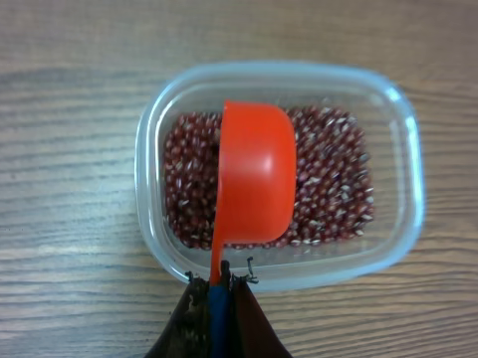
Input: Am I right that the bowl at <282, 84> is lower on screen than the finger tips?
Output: No.
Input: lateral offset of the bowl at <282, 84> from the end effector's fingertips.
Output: The horizontal offset in the image from the tool tip to the bowl at <282, 84> is 3.0 centimeters right.
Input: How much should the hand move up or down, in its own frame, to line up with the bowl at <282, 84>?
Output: The gripper's vertical error to the bowl at <282, 84>, expressed in its own frame, is 4.4 centimeters up.
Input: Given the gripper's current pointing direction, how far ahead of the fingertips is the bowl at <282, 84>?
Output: Measured along the approach axis, the fingertips are short of the bowl at <282, 84> by 11.3 centimeters.
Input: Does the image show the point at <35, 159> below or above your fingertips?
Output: The point at <35, 159> appears above the fingertips in the image.
